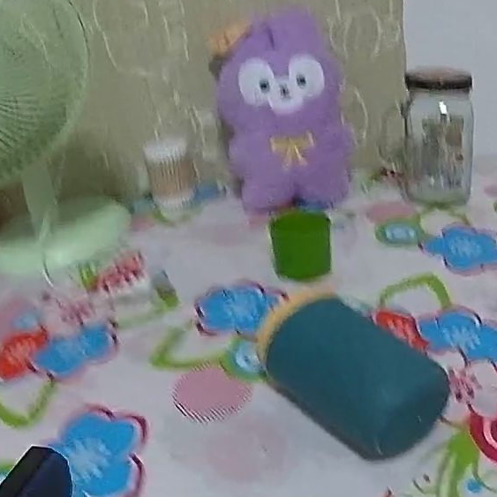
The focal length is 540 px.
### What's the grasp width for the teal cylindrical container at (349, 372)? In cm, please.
6.5 cm.

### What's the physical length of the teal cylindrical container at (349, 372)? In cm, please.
11.7 cm.

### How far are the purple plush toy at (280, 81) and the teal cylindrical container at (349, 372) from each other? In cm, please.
38.2 cm.

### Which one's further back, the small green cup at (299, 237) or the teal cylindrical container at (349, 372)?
The small green cup.

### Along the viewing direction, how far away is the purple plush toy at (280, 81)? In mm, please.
555 mm.

